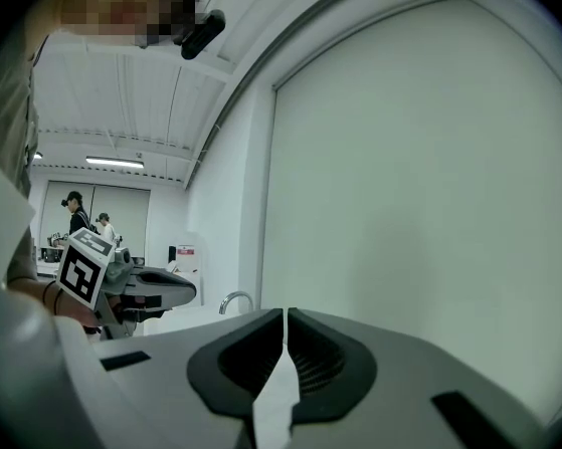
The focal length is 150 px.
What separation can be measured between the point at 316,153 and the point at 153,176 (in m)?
5.053

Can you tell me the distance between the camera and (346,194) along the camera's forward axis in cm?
55.1

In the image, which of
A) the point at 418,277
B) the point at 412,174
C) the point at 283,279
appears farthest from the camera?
the point at 283,279

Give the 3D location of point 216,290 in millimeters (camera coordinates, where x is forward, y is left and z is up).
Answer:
(1129, 533, -538)

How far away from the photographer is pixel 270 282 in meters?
0.822

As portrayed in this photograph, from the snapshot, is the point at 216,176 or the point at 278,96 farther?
the point at 216,176

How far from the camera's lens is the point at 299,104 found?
2.786 feet

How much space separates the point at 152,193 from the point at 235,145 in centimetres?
426.9

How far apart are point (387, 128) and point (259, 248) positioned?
0.862 m

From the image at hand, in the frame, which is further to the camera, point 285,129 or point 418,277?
point 285,129

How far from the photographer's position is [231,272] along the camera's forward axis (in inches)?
34.95

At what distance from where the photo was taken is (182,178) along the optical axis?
12.965 feet

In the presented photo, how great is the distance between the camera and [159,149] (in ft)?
7.403

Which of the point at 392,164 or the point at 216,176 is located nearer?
the point at 392,164

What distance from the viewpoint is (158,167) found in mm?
3174

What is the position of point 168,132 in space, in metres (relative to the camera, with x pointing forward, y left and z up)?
(2.006, 1.847, 1.557)

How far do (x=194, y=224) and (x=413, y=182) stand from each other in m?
2.770

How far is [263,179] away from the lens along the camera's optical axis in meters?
0.975

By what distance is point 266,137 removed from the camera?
3.327 ft

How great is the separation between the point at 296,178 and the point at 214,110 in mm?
1556

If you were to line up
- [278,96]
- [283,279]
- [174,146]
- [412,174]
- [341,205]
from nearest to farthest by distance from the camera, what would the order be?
[412,174] < [341,205] < [283,279] < [278,96] < [174,146]

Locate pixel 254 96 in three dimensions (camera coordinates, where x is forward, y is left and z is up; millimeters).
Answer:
(1010, 206, 1004)

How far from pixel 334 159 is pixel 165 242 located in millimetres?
4809
